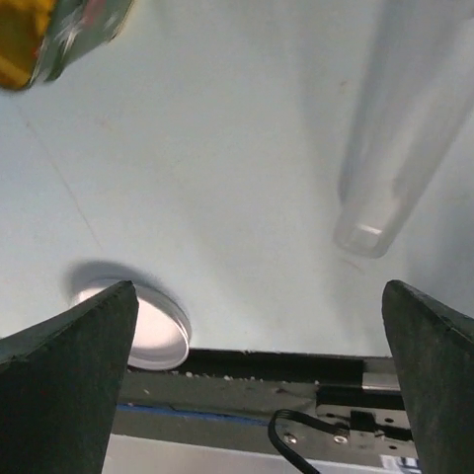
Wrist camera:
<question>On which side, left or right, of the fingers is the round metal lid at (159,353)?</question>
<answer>Left for the round metal lid at (159,353).</answer>
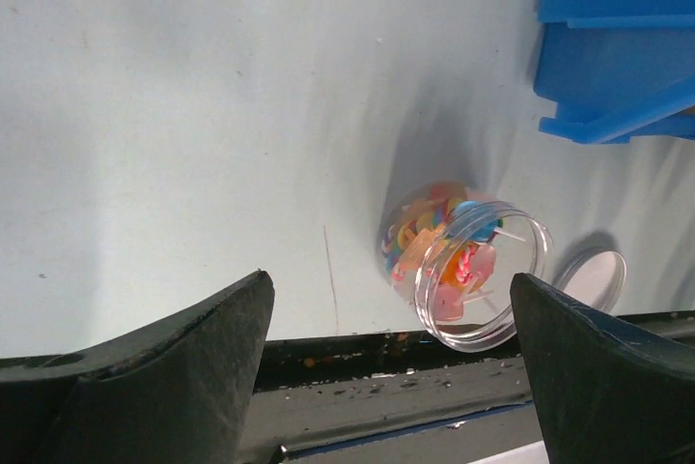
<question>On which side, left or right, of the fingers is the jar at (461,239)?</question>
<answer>Right for the jar at (461,239).</answer>
